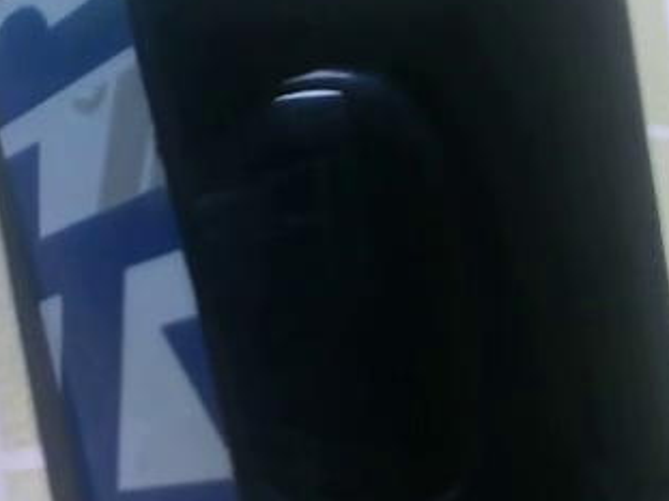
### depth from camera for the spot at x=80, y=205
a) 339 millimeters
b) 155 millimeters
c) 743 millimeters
b

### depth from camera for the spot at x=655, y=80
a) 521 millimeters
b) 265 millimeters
b

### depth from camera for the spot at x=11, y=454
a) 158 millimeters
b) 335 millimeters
a

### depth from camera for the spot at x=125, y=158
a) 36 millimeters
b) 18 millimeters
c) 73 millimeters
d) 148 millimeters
d

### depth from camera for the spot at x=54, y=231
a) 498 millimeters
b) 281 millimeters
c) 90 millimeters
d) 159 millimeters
d

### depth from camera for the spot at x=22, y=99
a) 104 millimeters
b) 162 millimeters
b

